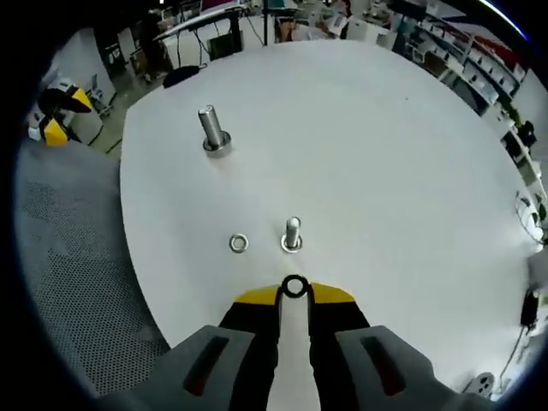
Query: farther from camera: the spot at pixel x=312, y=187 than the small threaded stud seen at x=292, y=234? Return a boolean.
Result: True
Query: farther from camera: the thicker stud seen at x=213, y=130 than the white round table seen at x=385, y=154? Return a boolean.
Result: False
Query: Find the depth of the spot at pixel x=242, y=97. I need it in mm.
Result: 282 millimetres
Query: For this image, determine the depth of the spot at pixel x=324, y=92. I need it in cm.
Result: 29 centimetres
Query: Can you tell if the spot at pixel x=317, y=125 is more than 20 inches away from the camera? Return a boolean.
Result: False
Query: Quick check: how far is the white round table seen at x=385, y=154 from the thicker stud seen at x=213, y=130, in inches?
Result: 9 inches
